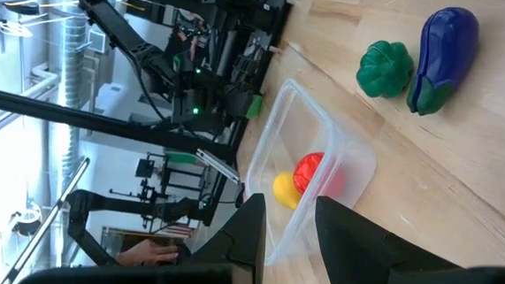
**Is the purple toy eggplant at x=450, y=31 positioned to the left or right of the gripper in this frame?**
right

**Give me the side offset to the dark green toy vegetable at x=386, y=64, measured from the fingertips. Roughly is fine.**
97 mm right

**how much do we shift the wrist sideways to center the fingers on the yellow toy lemon
Roughly is fine.**
27 mm right

**up or down in the picture so the gripper points at the dark green toy vegetable at x=386, y=64**
up

**Advance the TCP 100 mm along its approach direction: would it remain short of the yellow toy lemon?**
yes

**How much more forward travel do the fingers need to be level with the purple toy eggplant? Roughly is fine.**
115 mm

**How much does the wrist need to advance for the fingertips to be even with the dark green toy vegetable at x=386, y=64? Roughly is fine.**
159 mm

